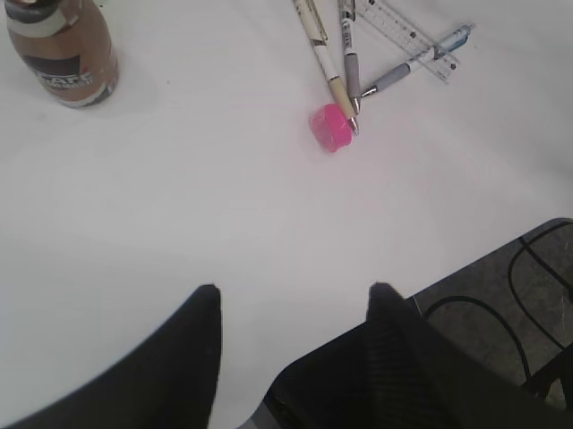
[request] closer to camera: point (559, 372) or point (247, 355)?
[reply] point (247, 355)
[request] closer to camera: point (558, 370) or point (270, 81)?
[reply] point (270, 81)
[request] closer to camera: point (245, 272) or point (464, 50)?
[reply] point (245, 272)
